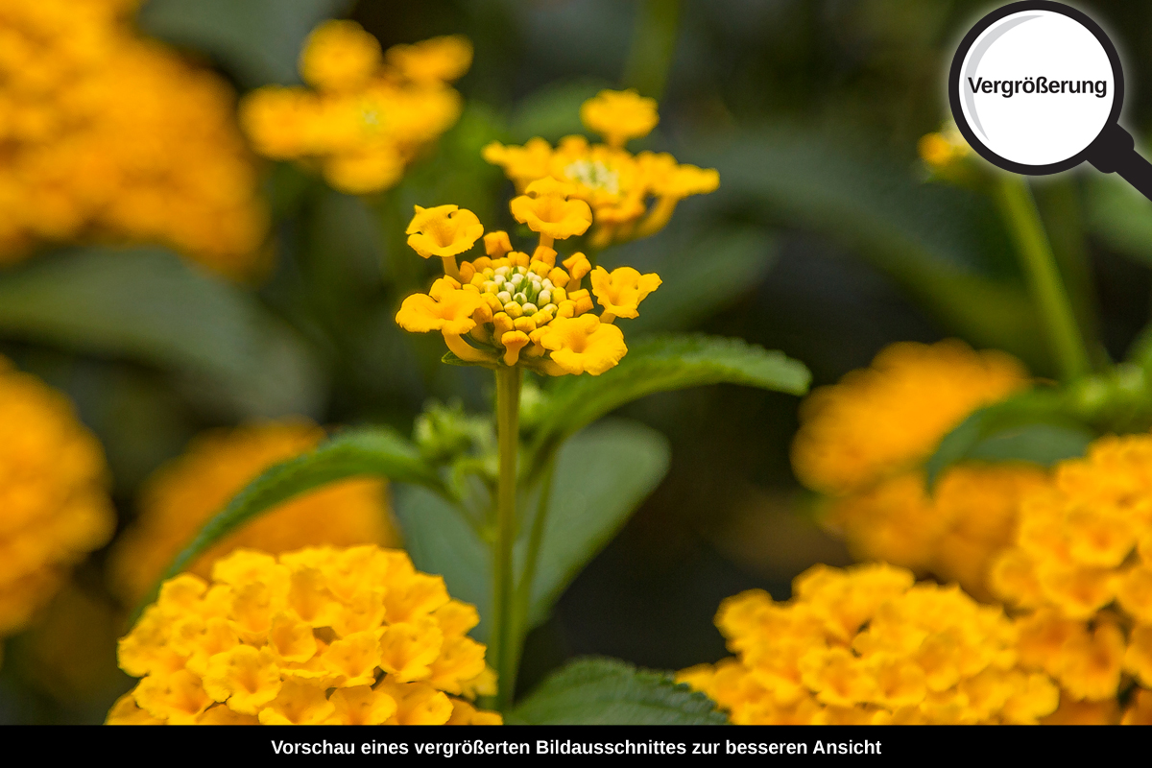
longest side of the yellow flower cluster located at (304, 646): 0.03 metres
lens-to-green stem located at (503, 531) distance: 0.16 metres
the yellow flower cluster located at (304, 646) observed depth: 0.15 metres
